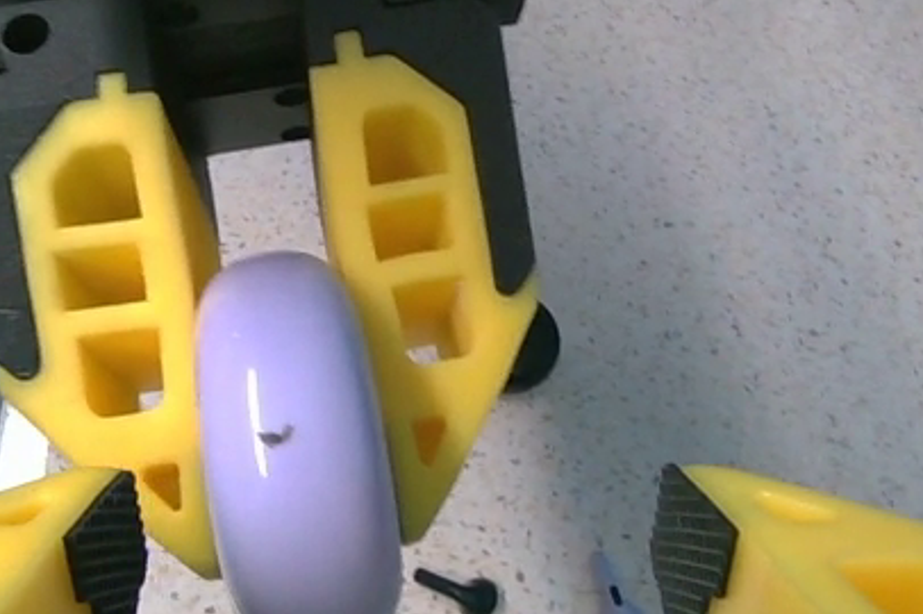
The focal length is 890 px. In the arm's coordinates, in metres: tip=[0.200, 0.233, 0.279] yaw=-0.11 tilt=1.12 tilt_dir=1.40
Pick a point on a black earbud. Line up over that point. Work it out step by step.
Black earbud: at (476, 594)
Where the gripper would land: (397, 514)
Gap right in the image ≈ 0.062 m
Gap up in the image ≈ 0.052 m (measured in the arm's xy plane; from this camera angle, the point appears below the landing spot)
Image right, in the arm's axes = (cos(yaw), sin(yaw)) = (cos(-0.11), sin(-0.11)) = (0.994, -0.110)
Image up, in the arm's axes = (-sin(yaw), cos(yaw)) = (0.110, 0.994)
Move = gap right × image right + gap up × image up = 0.062 × (0.994, -0.110) + 0.052 × (0.110, 0.994) = (0.067, 0.045) m
New position = tip + move = (0.200, 0.233) + (0.067, 0.045) = (0.267, 0.278) m
Distance to move = √(0.067² + 0.045²) = 0.081 m
Already lined up (within 0.02 m)? 0.081 ≥ 0.02, so no
